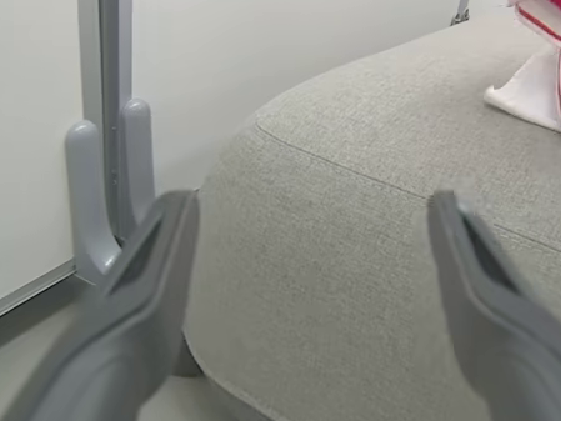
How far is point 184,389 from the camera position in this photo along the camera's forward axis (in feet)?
2.207

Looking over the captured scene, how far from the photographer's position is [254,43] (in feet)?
2.791

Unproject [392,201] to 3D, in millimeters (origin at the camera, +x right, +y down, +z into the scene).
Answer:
(73, -5, 386)

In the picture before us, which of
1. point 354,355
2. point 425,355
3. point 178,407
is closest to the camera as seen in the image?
point 425,355

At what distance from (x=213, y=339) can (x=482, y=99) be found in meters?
0.292

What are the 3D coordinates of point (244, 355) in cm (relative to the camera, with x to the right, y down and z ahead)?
(-2.7, 11.5, 49.4)

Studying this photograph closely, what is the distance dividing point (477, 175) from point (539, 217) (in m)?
0.048

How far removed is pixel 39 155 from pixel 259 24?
36.7cm

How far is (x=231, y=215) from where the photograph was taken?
463 millimetres

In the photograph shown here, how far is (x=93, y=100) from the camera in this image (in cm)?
65.6

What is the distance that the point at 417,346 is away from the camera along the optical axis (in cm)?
38.1

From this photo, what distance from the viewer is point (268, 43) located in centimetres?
88.1

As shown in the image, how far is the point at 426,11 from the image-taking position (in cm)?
131.6

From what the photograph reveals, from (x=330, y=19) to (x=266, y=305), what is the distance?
0.672m

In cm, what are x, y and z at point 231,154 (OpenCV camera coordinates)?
(-3.7, -4.3, 47.1)

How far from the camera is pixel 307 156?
427 mm

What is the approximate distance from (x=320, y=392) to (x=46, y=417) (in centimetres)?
39.8

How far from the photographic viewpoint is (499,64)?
53.2 centimetres

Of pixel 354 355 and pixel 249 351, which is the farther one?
pixel 249 351

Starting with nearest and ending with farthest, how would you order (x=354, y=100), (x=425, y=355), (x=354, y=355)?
1. (x=425, y=355)
2. (x=354, y=355)
3. (x=354, y=100)

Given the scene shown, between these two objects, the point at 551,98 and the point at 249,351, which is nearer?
the point at 551,98

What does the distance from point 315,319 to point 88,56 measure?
37.8 cm
